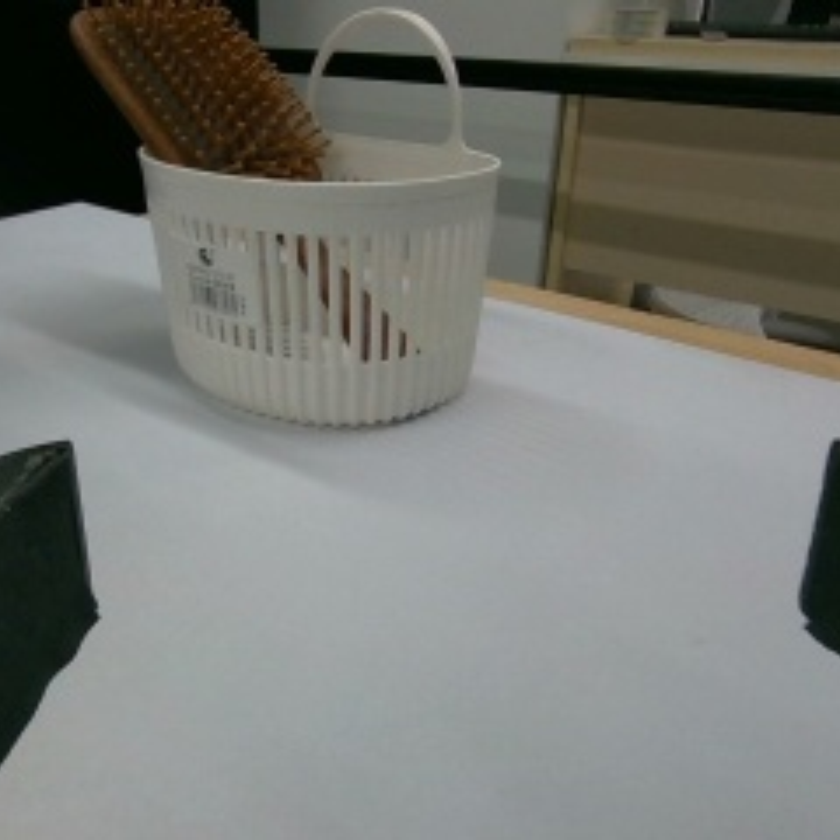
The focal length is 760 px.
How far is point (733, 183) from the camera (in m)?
1.300
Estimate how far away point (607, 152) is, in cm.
140.0
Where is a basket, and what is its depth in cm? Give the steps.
Pixel: (323, 271)
Endpoints: (160, 257), (494, 194)
Apparent size = √((494 − 160)² + (257 − 194)²) = 340 px
True size ≈ 13.8 cm
Depth = focal length × true size / apparent size = 760 × 13.8 / 340 = 30.8 cm
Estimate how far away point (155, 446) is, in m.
0.302
